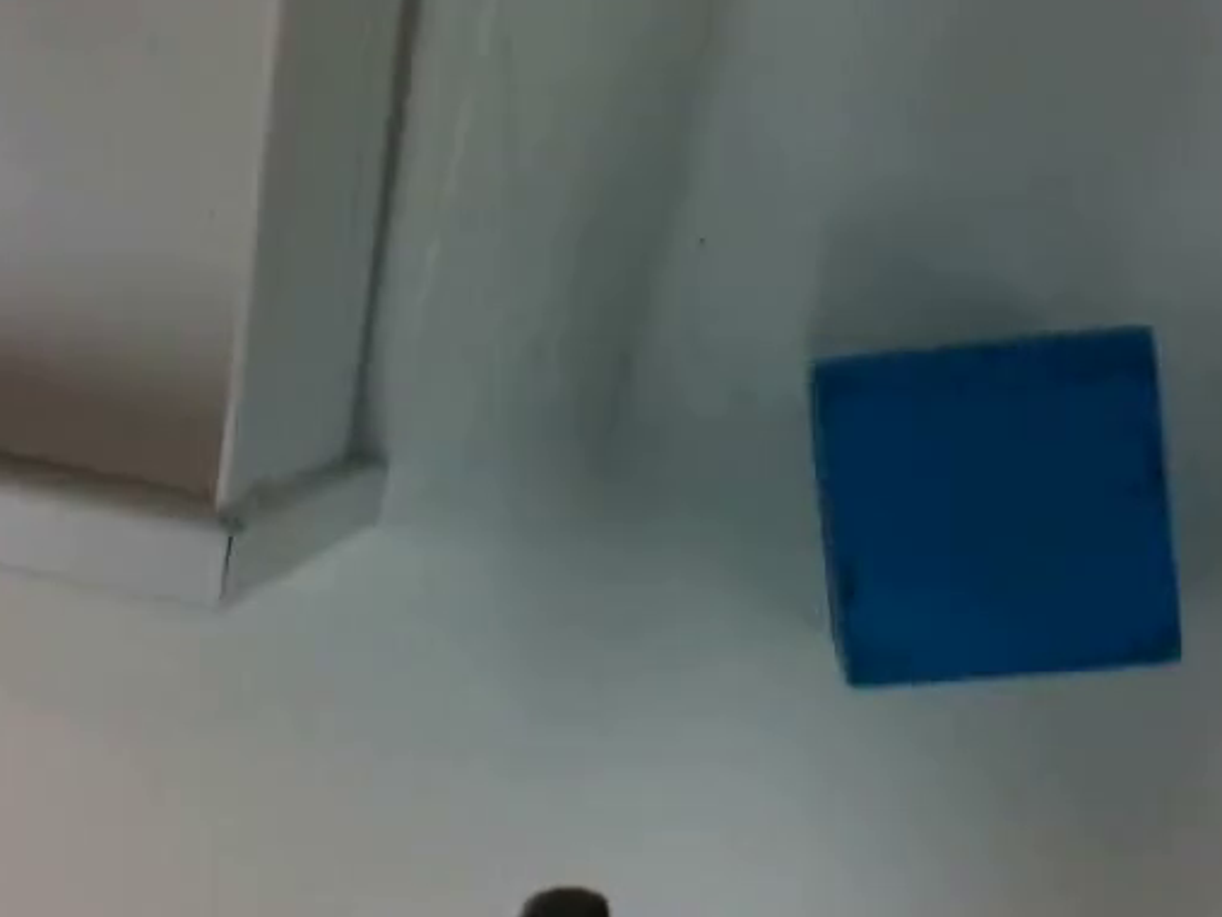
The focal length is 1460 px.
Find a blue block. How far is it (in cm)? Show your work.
Position in the image: (994, 506)
Endpoints: (821, 525), (1168, 493)
Apparent span = √((1168 − 821)² + (525 − 493)²) = 348 px
Physical span ≈ 4.9 cm
Distance from the camera = focal length × physical span / apparent span = 1460 × 4.9 / 348 = 20.6 cm
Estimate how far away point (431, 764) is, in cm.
26.9
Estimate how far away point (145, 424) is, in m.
0.268
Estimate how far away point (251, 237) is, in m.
0.200
